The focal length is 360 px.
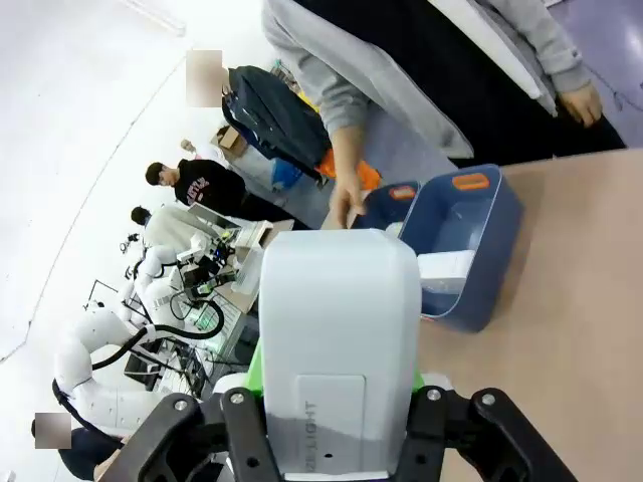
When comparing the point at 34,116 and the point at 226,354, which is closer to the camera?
the point at 226,354

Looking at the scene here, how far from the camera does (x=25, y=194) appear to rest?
11.157 ft

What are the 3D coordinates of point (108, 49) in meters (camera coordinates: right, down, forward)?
(-2.913, -2.692, 3.853)

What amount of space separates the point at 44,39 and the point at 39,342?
3991 mm

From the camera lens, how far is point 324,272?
93 millimetres

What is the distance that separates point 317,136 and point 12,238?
12.941 ft

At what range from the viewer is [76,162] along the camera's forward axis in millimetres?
3786

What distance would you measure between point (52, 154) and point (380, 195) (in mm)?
4555

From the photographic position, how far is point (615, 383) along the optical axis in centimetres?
31.3

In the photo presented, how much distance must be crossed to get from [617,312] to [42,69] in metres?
5.590

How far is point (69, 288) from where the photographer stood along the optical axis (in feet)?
12.291

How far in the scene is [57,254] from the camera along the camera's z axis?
366.9 cm

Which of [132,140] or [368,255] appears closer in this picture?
[368,255]

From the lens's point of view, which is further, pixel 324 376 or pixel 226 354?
pixel 226 354

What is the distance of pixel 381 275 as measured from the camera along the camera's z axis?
0.092m

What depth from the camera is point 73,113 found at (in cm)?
370.6

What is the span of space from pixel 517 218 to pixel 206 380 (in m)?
1.929

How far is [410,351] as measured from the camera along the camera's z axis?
0.094 m

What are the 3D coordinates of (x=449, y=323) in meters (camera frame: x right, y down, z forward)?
(0.190, 0.114, 0.518)

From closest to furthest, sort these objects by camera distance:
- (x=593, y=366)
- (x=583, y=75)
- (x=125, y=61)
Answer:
1. (x=593, y=366)
2. (x=583, y=75)
3. (x=125, y=61)

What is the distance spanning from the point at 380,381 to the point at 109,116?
5097mm

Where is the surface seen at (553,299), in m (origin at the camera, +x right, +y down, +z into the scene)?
(0.332, 0.075, 0.451)

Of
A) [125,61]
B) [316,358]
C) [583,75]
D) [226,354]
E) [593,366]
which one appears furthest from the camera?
[125,61]
